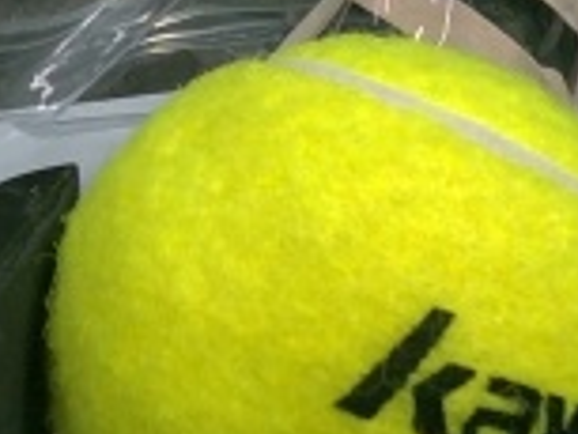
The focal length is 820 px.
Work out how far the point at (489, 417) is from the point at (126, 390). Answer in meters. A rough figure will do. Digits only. 0.03
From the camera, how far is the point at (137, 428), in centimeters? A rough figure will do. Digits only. 7
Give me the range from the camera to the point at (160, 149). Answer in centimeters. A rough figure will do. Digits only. 8
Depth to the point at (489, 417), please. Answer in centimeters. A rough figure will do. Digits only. 7
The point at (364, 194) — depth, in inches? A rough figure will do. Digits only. 3
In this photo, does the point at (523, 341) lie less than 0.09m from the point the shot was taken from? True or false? true
